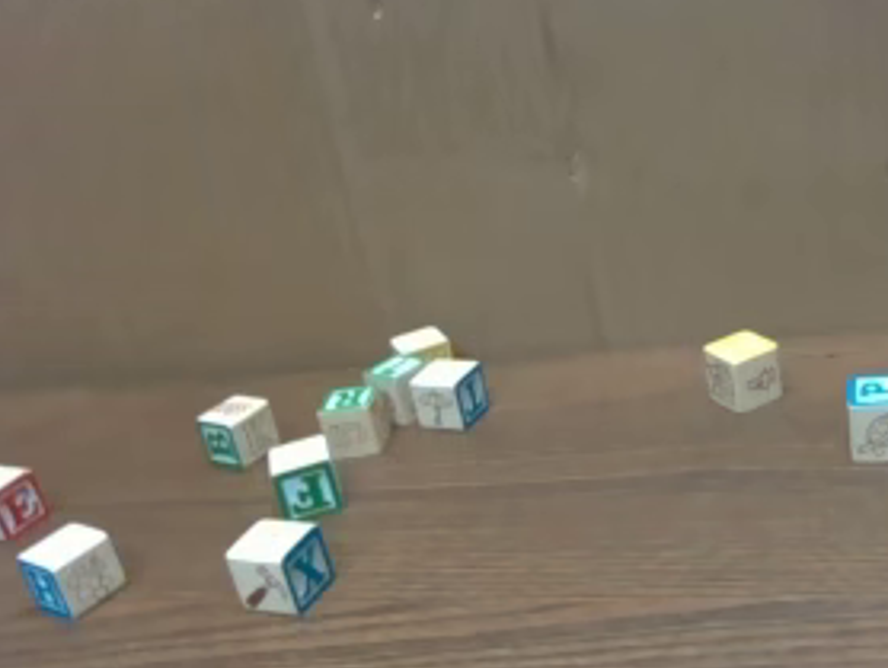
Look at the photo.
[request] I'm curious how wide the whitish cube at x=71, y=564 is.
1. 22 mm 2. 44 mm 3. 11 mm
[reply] 2.
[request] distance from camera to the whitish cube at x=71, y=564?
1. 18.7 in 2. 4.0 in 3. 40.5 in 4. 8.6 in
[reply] 1.
